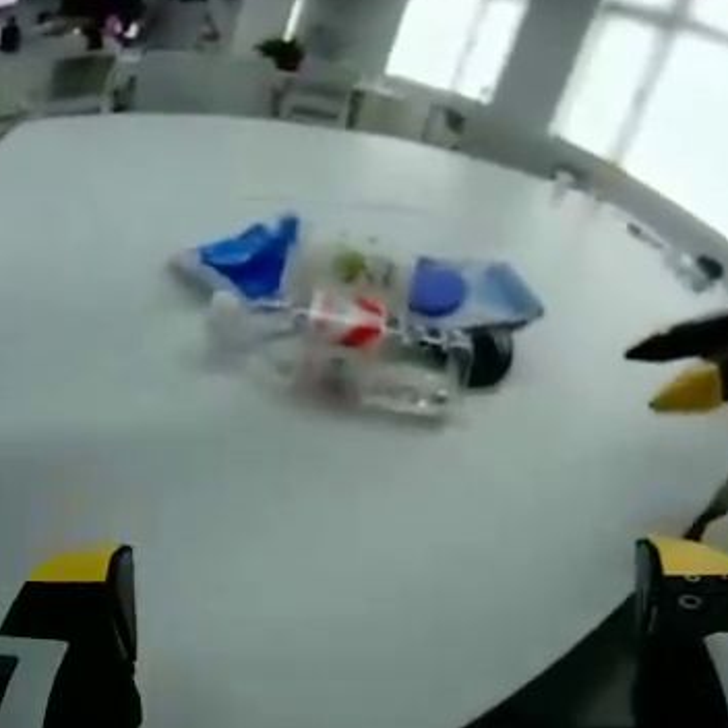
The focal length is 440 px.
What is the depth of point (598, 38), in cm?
200.3
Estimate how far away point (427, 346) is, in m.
0.290
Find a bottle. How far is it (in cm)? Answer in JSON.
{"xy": [336, 348], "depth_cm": 26.7}
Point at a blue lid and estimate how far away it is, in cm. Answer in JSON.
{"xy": [437, 286], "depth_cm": 38.2}
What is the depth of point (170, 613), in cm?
15.6
